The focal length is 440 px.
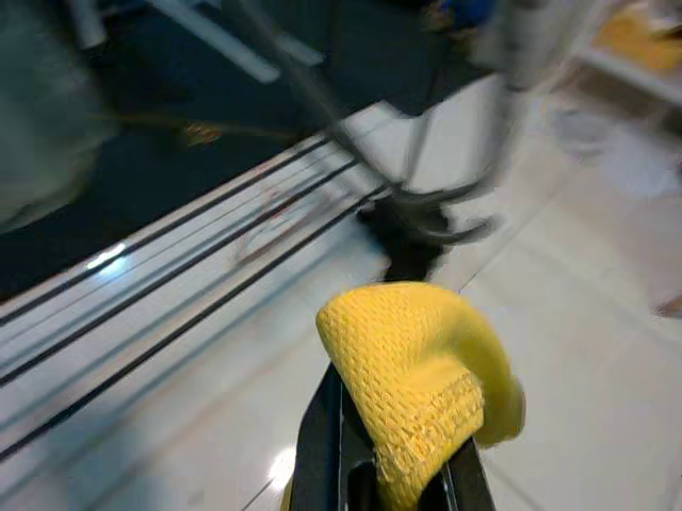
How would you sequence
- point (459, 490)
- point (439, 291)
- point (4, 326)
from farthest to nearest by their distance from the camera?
point (4, 326) > point (439, 291) > point (459, 490)

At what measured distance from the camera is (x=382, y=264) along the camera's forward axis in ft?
3.499

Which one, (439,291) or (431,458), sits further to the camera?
(439,291)

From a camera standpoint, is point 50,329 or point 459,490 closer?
point 459,490

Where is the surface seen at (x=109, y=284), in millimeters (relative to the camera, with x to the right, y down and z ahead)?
(-511, 63, 931)

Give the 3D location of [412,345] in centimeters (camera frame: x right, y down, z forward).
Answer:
(1.2, 1.6, 7.7)

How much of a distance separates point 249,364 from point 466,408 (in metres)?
0.854

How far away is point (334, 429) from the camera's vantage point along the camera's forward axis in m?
0.070

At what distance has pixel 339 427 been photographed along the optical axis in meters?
0.070

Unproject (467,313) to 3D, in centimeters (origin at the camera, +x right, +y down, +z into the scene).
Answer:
(2.5, 1.2, 9.0)

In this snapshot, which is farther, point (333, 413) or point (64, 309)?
point (64, 309)

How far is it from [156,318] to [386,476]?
0.932 m

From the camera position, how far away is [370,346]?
0.075 m

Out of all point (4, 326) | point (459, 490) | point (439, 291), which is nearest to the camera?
point (459, 490)

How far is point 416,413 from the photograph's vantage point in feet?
0.222

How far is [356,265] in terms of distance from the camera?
1052 mm

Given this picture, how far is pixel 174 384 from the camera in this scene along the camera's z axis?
2.730 ft

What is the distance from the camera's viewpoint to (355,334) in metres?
0.078

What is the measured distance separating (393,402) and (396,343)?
0.036 feet

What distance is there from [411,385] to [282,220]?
1.049 metres

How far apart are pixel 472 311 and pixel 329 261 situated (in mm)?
961

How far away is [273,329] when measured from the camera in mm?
922

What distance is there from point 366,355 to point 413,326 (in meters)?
0.011
